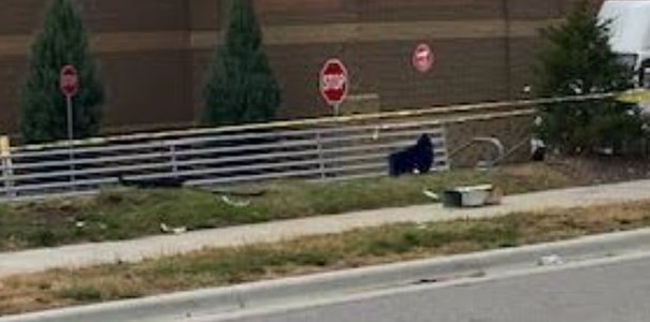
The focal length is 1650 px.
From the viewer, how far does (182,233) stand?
17247 millimetres

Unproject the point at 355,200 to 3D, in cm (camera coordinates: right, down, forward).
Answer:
(35, 45, 1911)

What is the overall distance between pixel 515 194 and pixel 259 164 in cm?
584

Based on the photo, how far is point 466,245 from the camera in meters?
15.5

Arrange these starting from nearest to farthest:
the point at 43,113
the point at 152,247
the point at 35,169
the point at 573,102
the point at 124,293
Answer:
the point at 124,293 < the point at 152,247 < the point at 573,102 < the point at 35,169 < the point at 43,113

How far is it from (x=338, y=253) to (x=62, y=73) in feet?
83.3

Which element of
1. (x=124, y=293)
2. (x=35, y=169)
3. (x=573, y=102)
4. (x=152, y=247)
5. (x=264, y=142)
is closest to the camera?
(x=124, y=293)

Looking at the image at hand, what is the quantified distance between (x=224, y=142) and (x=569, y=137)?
7901 millimetres

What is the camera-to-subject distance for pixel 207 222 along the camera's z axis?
1779 cm

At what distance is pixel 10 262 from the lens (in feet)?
49.9

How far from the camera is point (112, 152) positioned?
30.6 m

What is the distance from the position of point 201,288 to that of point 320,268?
1.43 m

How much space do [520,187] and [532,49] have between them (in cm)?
2482

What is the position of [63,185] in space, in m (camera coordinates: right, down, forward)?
(-3.50, 0.32, 22.39)

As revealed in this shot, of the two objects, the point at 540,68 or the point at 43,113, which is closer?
the point at 540,68

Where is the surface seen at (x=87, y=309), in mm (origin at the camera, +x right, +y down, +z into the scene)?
(-1734, 1088, 12221)

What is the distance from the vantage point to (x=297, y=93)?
43.3 metres

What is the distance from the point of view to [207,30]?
151 ft

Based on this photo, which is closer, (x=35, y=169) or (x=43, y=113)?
(x=35, y=169)

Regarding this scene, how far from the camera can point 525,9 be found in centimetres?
4505

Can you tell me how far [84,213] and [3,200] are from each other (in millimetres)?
2151

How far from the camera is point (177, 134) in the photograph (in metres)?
24.8

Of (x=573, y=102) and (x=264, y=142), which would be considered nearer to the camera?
(x=573, y=102)
